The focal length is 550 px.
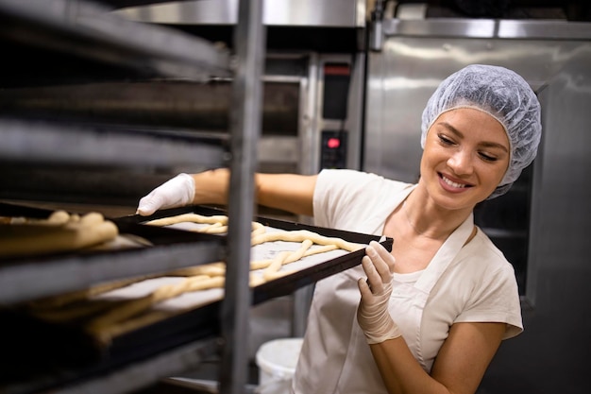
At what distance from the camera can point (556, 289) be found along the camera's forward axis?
2.41m

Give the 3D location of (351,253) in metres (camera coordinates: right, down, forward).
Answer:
(0.12, 0.12, 1.13)

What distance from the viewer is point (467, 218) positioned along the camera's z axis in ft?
5.13

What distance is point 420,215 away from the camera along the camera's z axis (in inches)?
62.8

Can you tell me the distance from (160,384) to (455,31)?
2.03 m

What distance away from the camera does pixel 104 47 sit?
1.82 ft

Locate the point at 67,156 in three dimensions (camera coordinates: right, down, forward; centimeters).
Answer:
(-21, -4, 50)

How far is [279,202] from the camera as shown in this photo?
5.79 feet

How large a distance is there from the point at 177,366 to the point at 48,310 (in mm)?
158

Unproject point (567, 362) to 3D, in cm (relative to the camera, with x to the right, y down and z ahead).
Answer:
(120, 73, 242)

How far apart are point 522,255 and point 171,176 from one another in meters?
1.60

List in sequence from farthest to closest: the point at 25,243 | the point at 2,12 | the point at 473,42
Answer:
the point at 473,42
the point at 25,243
the point at 2,12

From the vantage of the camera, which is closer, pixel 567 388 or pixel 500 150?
pixel 500 150

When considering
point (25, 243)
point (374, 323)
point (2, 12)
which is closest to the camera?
point (2, 12)

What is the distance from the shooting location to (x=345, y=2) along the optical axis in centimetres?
224

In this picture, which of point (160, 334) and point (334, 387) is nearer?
point (160, 334)

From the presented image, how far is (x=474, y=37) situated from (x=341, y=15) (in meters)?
0.62

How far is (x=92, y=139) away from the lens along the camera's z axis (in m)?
0.52

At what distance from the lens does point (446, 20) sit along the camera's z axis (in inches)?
94.7

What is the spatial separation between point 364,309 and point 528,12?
1.98 metres

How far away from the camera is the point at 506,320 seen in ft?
4.53

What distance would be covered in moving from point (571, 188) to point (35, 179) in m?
2.44

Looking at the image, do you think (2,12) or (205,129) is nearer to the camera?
(2,12)
